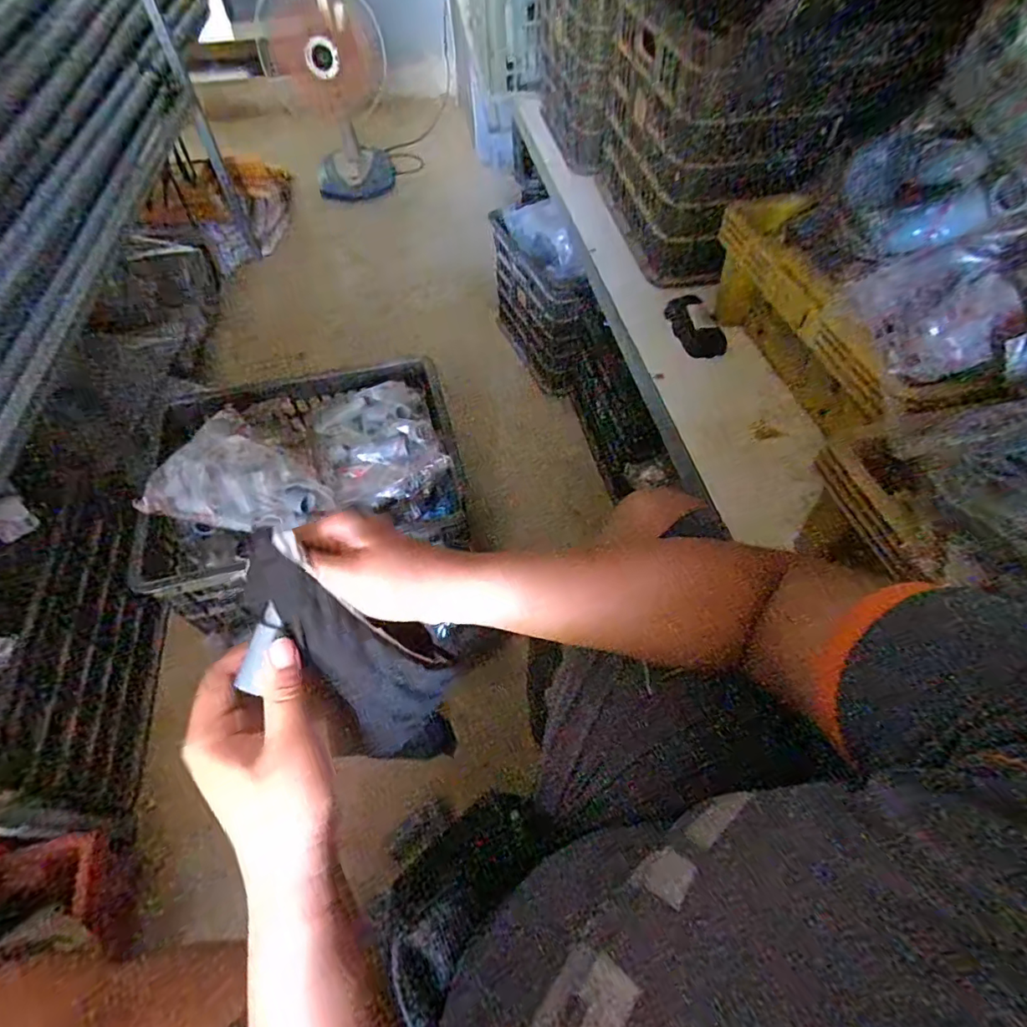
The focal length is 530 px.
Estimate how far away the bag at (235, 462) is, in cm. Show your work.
Edges: (135, 503), (335, 503)
Actual size ≈ 28.2 cm
Size in the image = 335 − 135 = 200 px
Depth = focal length × actual size ÷ size in the image = 530 × 28.2 ÷ 200 = 74.7 cm
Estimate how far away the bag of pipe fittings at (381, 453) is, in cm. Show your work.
Edges: (318, 469), (435, 431)
Actual size ≈ 20.0 cm
Size in the image = √((435 − 318)² + (469 − 431)²) = 123 px
Depth = focal length × actual size ÷ size in the image = 530 × 20.0 ÷ 123 = 86.2 cm
